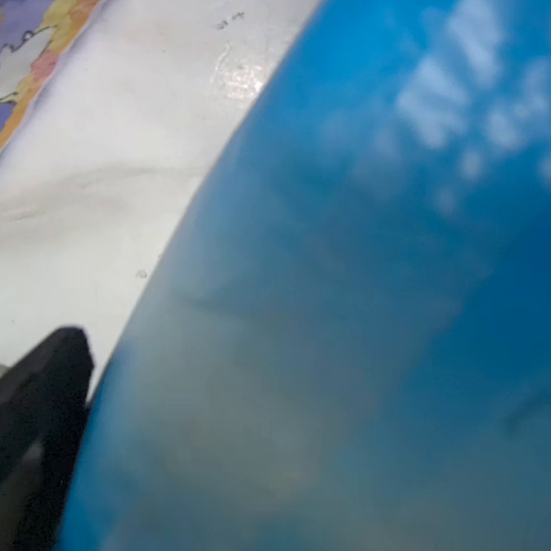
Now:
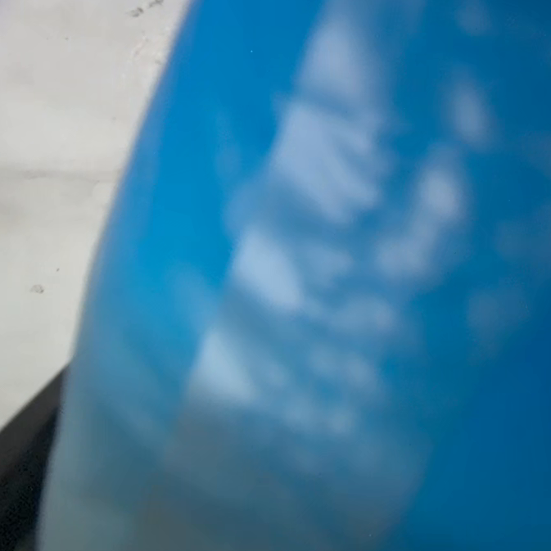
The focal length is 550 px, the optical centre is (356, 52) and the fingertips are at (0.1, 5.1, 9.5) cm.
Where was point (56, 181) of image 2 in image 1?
[156, 177]
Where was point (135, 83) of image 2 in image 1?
[222, 87]
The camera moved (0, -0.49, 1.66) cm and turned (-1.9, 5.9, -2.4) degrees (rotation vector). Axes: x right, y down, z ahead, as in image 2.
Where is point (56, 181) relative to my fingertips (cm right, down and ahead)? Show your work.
In image 1: (156, 177)
Lens distortion: small
With the camera's turn undone = (156, 177) rotated by (1.9, -5.9, 2.4) degrees = (86, 153)
Shift in x = 86 − 56 = 30 px
Pixels from centre = 86 − 356 = -270 px
Depth = (focal length × move right − pixels from centre × move ahead) / shift = (550 × 0 − (-270) × 1.66) / 30 = (0 − (-448.2)) / 30 = 448.2 / 30 = 14.9 cm
Right of the camera ≈ -8.1 cm
Down from the camera ≈ 3.3 cm
Offset = (right, down, depth) − fingertips = (-8.1, 3.3, 14.9) − (0.1, 5.1, 9.5) = (-8.2, -1.8, 5.4) cm
Would closing now pinch that exact spot? no
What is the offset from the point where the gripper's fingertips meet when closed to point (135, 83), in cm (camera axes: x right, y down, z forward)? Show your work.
In image 1: (222, 87)
Lens distortion: small
With the camera's turn undone = (222, 87) rotated by (1.9, -5.9, 2.4) degrees = (159, 63)
Shift in x = 159 − 135 = 24 px
Pixels from centre = 159 − 356 = -197 px
Depth = (focal length × move right − pixels from centre × move ahead) / shift = (550 × 0 − (-197) × 1.66) / 24 = (0 − (-327.02)) / 24 = 327.02 / 24 = 13.6 cm
Right of the camera = (x − centre x) × depth / focal length = (135 − 356) × 13.6 / 550 = -5.5 cm
Down from the camera = (y − centre y) × depth / focal length = (83 − 52) × 13.6 / 550 = 0.8 cm
Offset = (right, down, depth) − fingertips = (-5.5, 0.8, 13.6) − (0.1, 5.1, 9.5) = (-5.6, -4.3, 4.1) cm
Would closing now pinch that exact spot? no
